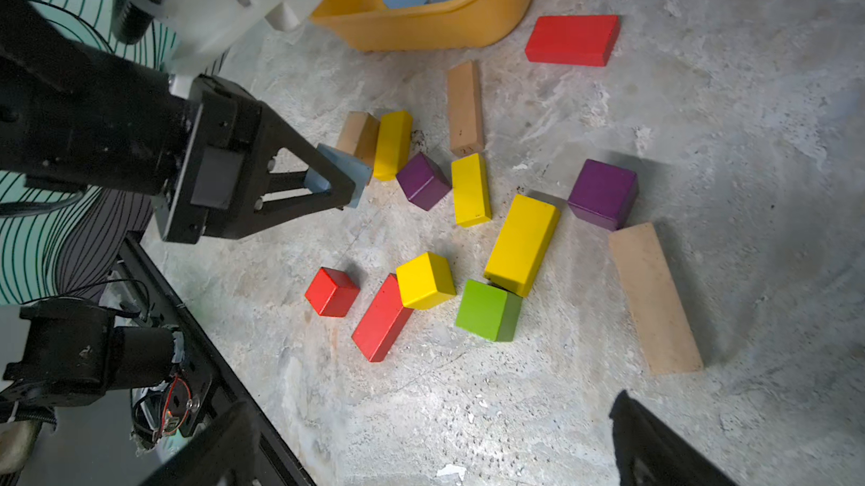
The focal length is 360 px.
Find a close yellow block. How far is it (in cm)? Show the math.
Position in the image: (525, 238)
Edge pixels: (499, 235), (544, 254)
Apparent size = √((544 − 499)² + (254 − 235)²) = 49 px
Physical size ≈ 3.1 cm
Depth = focal length × physical size / apparent size = 360 × 3.1 / 49 = 22.8 cm
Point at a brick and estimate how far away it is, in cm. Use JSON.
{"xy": [663, 333], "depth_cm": 19.2}
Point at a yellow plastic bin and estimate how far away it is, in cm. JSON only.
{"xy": [468, 22], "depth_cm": 28.5}
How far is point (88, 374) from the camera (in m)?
0.346
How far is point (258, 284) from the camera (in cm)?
39.3
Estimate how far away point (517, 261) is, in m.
0.242
